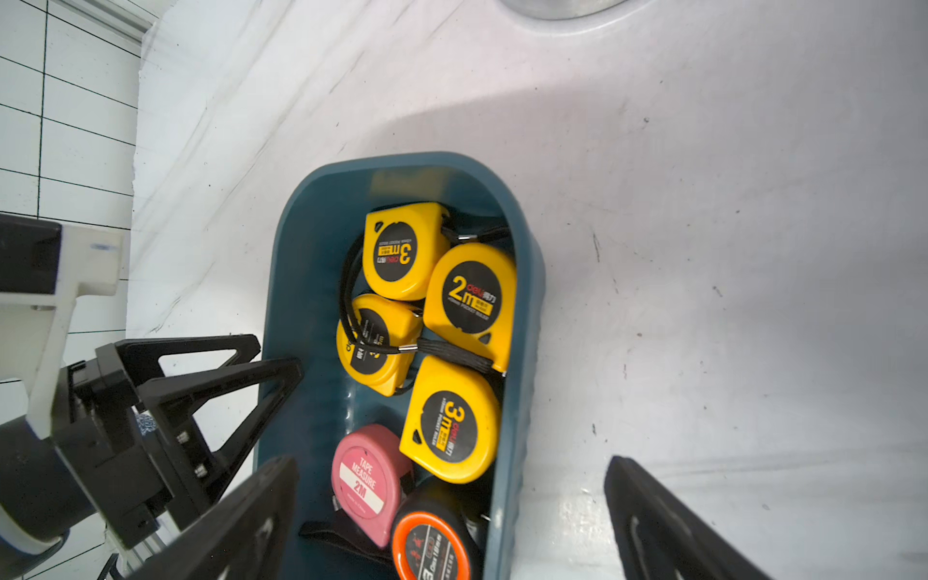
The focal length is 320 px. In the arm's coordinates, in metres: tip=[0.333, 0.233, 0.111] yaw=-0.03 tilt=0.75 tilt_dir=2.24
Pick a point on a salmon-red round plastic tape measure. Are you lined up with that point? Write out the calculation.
Salmon-red round plastic tape measure: at (372, 470)
Going straight down, the gripper lands at: (543, 404)
Offset right in the image ≈ -0.096 m
Offset up in the image ≈ -0.042 m
Image right, in the arm's axes = (cos(yaw), sin(yaw)) = (cos(-0.03), sin(-0.03)) = (1.000, -0.030)
Image up, in the arm's axes = (-sin(yaw), cos(yaw)) = (0.030, 1.000)
Move = offset right × image right + offset up × image up = -0.096 × (1.000, -0.030) + (-0.042) × (0.030, 1.000) = (-0.097, -0.039) m
Goal = tip + move = (0.333, 0.233) + (-0.097, -0.039) = (0.236, 0.194) m
Distance to move = √((-0.097)² + (-0.039)²) = 0.105 m
Lined up (within 0.02 m)? 0.105 ≥ 0.02, so no
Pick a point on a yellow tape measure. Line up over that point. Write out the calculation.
Yellow tape measure: at (449, 440)
Going straight down, the gripper lands at: (543, 404)
Offset right in the image ≈ -0.041 m
Offset up in the image ≈ -0.015 m
Image right, in the arm's axes = (cos(yaw), sin(yaw)) = (cos(-0.03), sin(-0.03)) = (1.000, -0.030)
Image up, in the arm's axes = (-sin(yaw), cos(yaw)) = (0.030, 1.000)
Move = offset right × image right + offset up × image up = -0.041 × (1.000, -0.030) + (-0.015) × (0.030, 1.000) = (-0.041, -0.014) m
Goal = tip + move = (0.333, 0.233) + (-0.041, -0.014) = (0.292, 0.219) m
Distance to move = √((-0.041)² + (-0.014)²) = 0.043 m
Lined up to begin with (within 0.02 m)? 0.043 ≥ 0.02, so no
